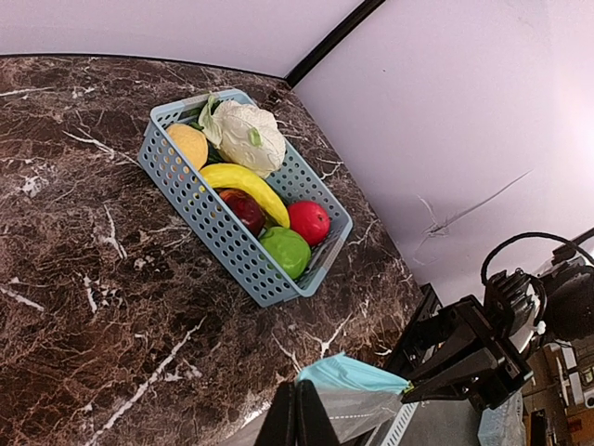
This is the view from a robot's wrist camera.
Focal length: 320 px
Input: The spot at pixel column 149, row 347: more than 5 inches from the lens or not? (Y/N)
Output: Y
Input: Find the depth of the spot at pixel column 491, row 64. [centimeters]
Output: 59.7
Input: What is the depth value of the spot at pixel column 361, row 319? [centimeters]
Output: 54.7
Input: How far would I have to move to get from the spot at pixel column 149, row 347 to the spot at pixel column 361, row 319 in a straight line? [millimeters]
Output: 377
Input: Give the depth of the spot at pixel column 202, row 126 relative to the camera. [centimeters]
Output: 39.0
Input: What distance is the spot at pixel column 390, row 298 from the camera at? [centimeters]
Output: 64.5
